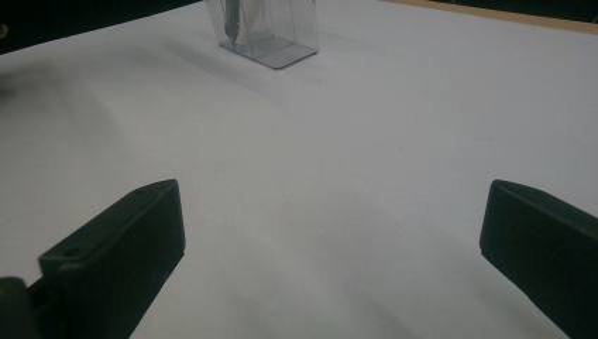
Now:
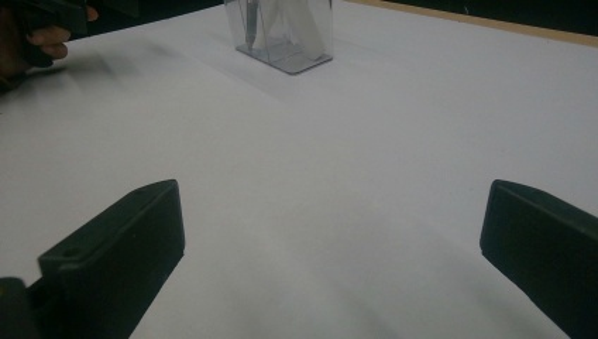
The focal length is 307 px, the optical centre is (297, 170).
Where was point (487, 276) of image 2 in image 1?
[488, 272]
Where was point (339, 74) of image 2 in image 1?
[325, 67]
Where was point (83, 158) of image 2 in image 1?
[60, 166]
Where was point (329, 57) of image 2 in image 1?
[314, 50]
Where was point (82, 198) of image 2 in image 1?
[59, 209]
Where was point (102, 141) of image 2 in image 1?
[79, 147]
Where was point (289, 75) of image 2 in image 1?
[274, 70]
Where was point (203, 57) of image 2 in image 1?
[185, 54]
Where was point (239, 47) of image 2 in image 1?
[222, 43]
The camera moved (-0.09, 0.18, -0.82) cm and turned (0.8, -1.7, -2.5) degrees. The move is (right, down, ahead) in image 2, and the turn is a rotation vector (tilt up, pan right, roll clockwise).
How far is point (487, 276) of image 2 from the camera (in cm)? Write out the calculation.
Same point in image 1: (488, 272)
Lens distortion: small
Without the rotation = (488, 272) rotated by (-0.8, 1.7, 2.5) degrees = (497, 287)
Disparity in y = 287 - 276 = 11 px
Pixels from centre = 287 - 170 = 117 px
Depth = (focal length * move down - pixels from centre * move ahead) / disparity = (307 * 0.18 - 117 * (-0.82)) / 11 = (55.26 - (-95.94)) / 11 = 151.2 / 11 = 13.7 cm
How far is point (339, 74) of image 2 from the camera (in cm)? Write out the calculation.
Same point in image 1: (325, 67)
Lens distortion: small
Without the rotation = (325, 67) rotated by (-0.8, 1.7, 2.5) degrees = (338, 73)
Disparity in x = 338 - 339 = -1 px, too small to triangulate
Depth by eye: about 30.7 cm
